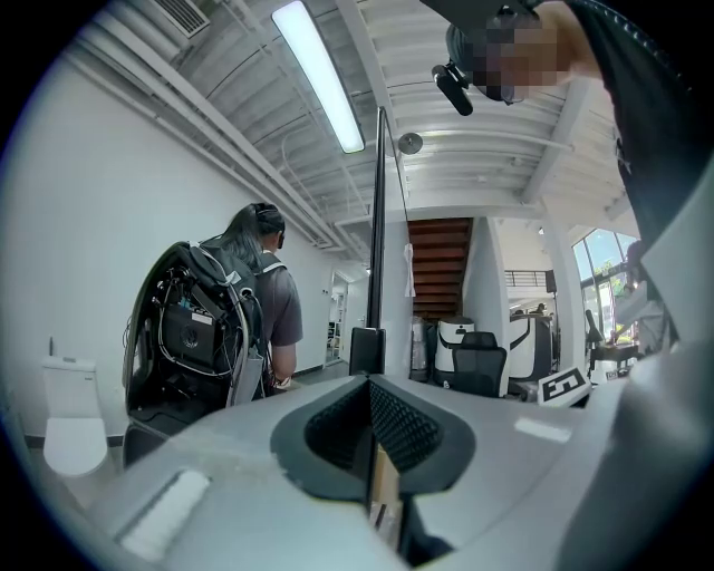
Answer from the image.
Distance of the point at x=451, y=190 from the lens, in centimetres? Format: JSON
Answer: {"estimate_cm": 181.8}
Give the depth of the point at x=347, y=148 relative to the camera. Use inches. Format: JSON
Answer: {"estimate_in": 46.1}
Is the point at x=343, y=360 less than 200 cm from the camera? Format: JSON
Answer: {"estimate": false}
